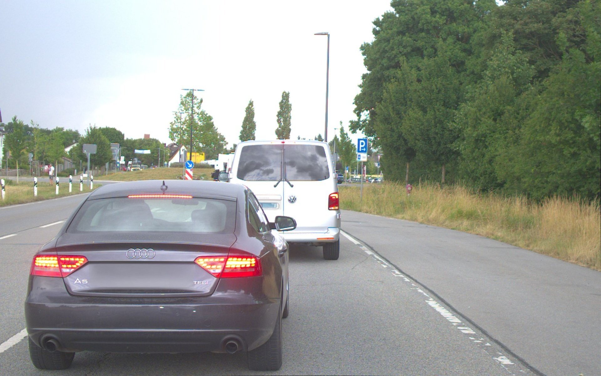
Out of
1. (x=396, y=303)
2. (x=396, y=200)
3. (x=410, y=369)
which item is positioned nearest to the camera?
(x=410, y=369)

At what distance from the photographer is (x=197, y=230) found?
280 inches

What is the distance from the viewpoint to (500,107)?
42.7 metres

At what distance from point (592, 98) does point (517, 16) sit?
65.6 ft

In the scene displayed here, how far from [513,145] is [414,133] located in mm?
13153

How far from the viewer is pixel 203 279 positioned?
701 centimetres

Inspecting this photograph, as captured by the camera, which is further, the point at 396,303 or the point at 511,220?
the point at 511,220

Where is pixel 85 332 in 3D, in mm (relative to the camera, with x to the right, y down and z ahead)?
(-1395, 965, 7032)

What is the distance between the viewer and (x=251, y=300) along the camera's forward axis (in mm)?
7056

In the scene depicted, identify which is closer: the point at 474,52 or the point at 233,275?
the point at 233,275

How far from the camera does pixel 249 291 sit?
7.05 m

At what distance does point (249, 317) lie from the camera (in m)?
7.02

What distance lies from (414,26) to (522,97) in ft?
94.3

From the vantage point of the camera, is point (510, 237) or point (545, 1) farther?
point (545, 1)

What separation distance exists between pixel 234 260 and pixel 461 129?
46.3 m

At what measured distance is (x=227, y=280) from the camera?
23.2 ft

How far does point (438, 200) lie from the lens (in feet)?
129

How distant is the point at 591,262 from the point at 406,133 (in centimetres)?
3680

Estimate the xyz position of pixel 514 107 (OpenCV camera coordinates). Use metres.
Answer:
(8.43, -2.95, 41.82)

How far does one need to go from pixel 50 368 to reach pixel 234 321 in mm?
1558

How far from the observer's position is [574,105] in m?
31.9

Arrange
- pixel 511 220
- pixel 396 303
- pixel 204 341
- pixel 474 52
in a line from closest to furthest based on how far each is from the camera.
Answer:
1. pixel 204 341
2. pixel 396 303
3. pixel 511 220
4. pixel 474 52

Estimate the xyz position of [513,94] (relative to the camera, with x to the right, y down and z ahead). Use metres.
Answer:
(8.47, -3.51, 42.25)
